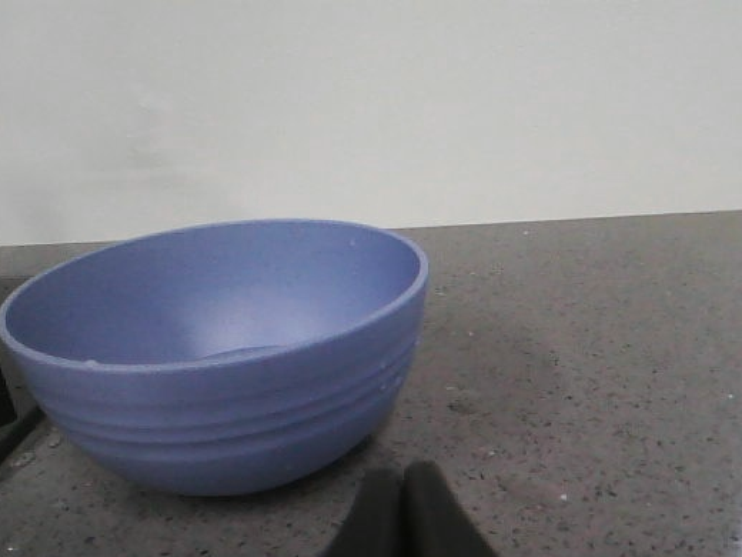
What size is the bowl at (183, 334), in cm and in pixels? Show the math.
True size ≈ 12.0 cm
Edge pixels: (25, 379), (417, 340)
Apparent size = √((417 − 25)² + (379 − 340)²) = 394 px
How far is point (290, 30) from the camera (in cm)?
51.9
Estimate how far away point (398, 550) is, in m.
0.088
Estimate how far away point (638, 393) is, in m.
0.306
